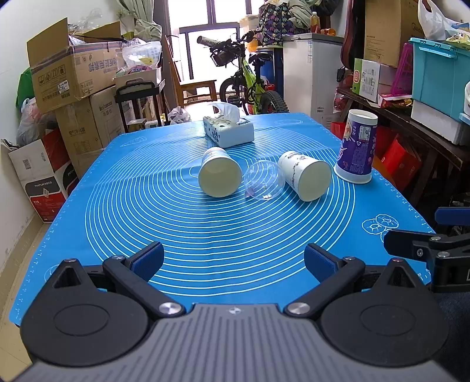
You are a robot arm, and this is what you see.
- Suppose the picture is drawn on a screen starting at its top row. Which shows up first, the cup or the bicycle?
[A] the cup
[B] the bicycle
- B
- Swinging the camera to the right, is the cup lost from view earlier or later than the middle of the current shot?
[A] earlier
[B] later
- B
- With col = 1 - int(2 * x / width), which index would the cup get, column 0 or column 1?
[A] column 1
[B] column 0
- B
- Sliding a ruler held flat across the picture from its bottom edge upward, which of the bicycle or the cup does the ruler reach first?
[A] the cup
[B] the bicycle
- A
